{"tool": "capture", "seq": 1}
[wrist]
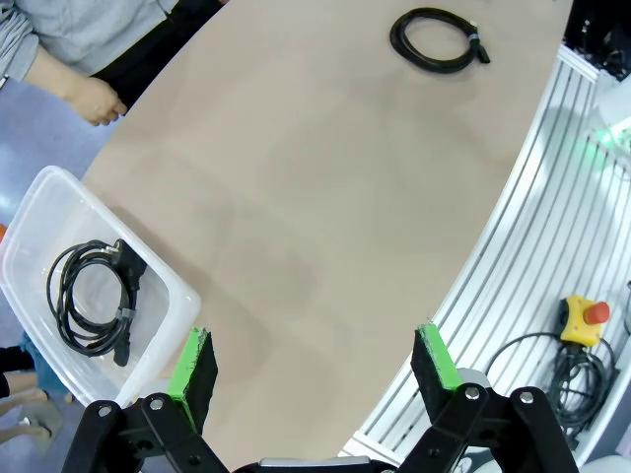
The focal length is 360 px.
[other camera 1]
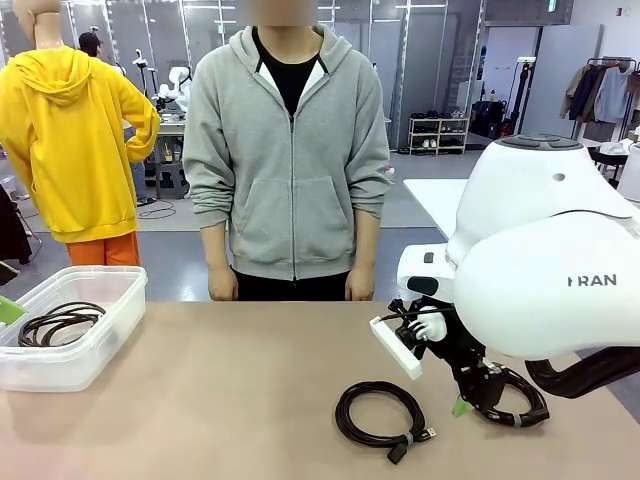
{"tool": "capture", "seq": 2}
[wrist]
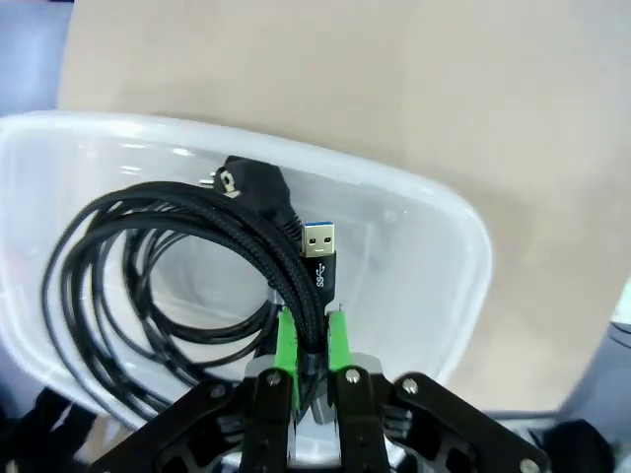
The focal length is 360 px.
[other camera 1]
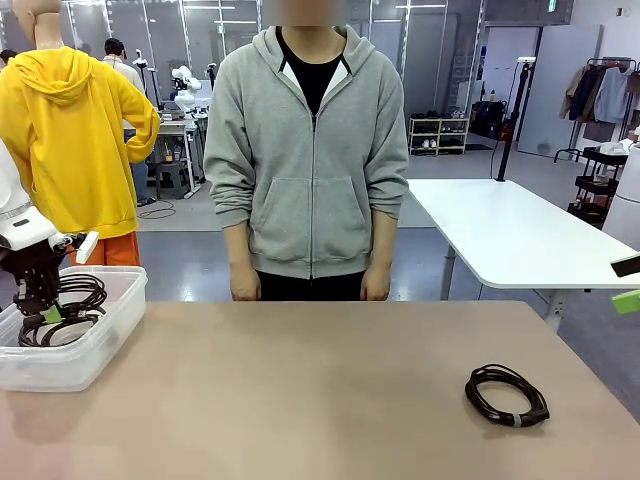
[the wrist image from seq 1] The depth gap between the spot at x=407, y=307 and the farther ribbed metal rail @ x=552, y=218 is 143 mm.
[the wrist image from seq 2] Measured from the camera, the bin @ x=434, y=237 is 273 mm away.
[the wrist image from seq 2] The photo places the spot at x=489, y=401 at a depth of 324 mm.
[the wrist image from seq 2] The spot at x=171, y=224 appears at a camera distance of 140 mm.
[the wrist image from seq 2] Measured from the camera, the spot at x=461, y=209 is 157 mm away.
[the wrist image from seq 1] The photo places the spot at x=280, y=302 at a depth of 460 mm.
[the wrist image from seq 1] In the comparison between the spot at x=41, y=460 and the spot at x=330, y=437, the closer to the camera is the spot at x=330, y=437.
